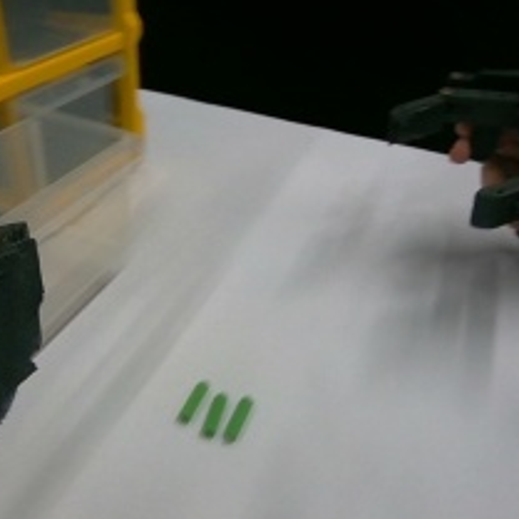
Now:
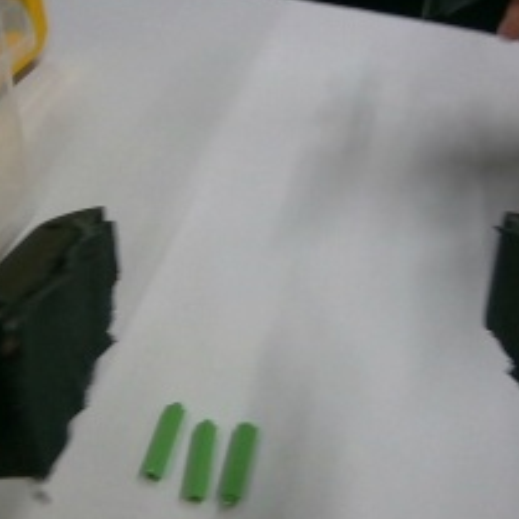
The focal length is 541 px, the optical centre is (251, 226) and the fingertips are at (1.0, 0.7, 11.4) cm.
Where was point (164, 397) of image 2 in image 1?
[198, 376]
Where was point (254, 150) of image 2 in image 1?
[279, 233]
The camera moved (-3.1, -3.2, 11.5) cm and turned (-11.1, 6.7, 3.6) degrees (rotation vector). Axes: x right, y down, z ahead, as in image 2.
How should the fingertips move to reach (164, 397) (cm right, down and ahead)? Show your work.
Match in image 1: (198, 376)
Lens distortion: small
Without the rotation = (198, 376) rotated by (11.1, -6.7, -3.6) degrees = (142, 274)
Disparity in y = 274 - 397 = -123 px
Pixels from centre = 274 - 226 = 48 px
Depth = (focal length · move down - pixels from centre · move ahead) / disparity = (541 · (-3.2) - 48 · 11.5) / (-123) = (-1731.2 - 552) / (-123) = -2283.2 / (-123) = 18.6 cm
Right of the camera = (x - centre x) · depth / focal length = (164 - 251) · 18.6 / 541 = -3.0 cm
Down from the camera = (y - centre y) · depth / focal length = (397 - 226) · 18.6 / 541 = 5.9 cm
From the fingertips = (right, down, depth) - fingertips = (-3.0, 5.9, 18.6) - (1.0, 0.7, 11.4) = (-4.0, 5.2, 7.2) cm
Between the fingers? no
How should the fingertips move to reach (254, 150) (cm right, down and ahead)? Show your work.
Match in image 1: (279, 233)
Lens distortion: small
Without the rotation = (279, 233) rotated by (11.1, -6.7, -3.6) degrees = (212, 127)
Disparity in x = 212 - 254 = -42 px
Pixels from centre = 212 - 251 = -39 px
Depth = (focal length · move right - pixels from centre · move ahead) / disparity = (541 · (-3.1) - (-39) · 11.5) / (-42) = (-1677.1 - (-448.5)) / (-42) = -1228.6 / (-42) = 29.3 cm
Right of the camera = (x - centre x) · depth / focal length = (254 - 251) · 29.3 / 541 = 0.2 cm
Down from the camera = (y - centre y) · depth / focal length = (150 - 226) · 29.3 / 541 = -4.1 cm
From the fingertips = (right, down, depth) - fingertips = (0.2, -4.1, 29.3) - (1.0, 0.7, 11.4) = (-0.8, -4.8, 17.9) cm
Between the fingers? no
